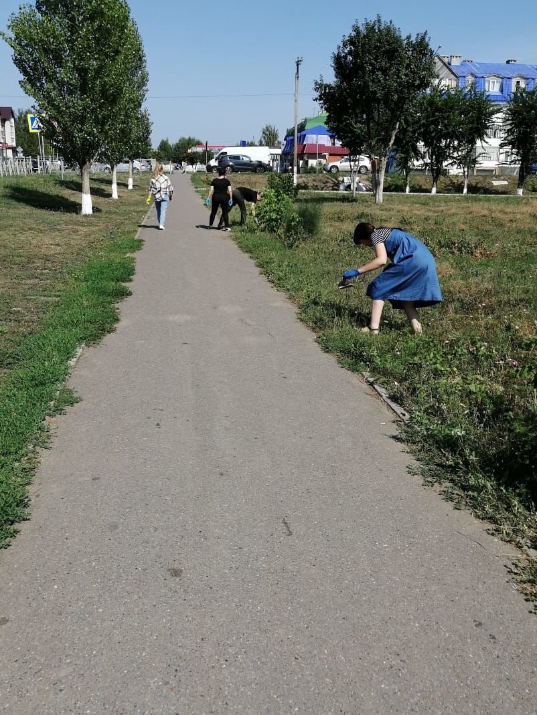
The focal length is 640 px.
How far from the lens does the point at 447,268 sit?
12.4 meters

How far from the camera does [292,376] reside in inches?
253

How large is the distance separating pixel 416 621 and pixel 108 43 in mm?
22373

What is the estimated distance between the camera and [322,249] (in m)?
14.8

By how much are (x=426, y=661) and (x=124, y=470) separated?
2334 millimetres

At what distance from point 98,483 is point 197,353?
3108mm

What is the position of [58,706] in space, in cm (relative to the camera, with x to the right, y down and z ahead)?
(-78, 129, 237)

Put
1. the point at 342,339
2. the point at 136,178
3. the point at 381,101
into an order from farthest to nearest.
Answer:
the point at 136,178 > the point at 381,101 > the point at 342,339

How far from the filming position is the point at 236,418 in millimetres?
5265

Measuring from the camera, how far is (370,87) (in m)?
30.5

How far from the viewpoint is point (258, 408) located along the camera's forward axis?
18.1 feet

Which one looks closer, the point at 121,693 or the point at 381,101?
the point at 121,693

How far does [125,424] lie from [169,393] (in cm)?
79

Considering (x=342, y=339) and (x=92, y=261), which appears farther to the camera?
(x=92, y=261)

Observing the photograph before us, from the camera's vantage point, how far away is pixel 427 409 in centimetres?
539

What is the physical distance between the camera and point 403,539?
3.59 m

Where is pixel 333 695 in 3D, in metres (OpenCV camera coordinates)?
(0.25, 1.30, 2.47)

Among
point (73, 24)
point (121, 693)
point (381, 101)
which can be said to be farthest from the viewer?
point (381, 101)

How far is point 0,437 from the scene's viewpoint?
4.39m

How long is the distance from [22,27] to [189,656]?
22198mm

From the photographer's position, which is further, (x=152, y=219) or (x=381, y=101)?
(x=381, y=101)

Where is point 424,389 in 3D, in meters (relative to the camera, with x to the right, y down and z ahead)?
(1.40, 0.29, 5.74)

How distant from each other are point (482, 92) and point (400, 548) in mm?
49321
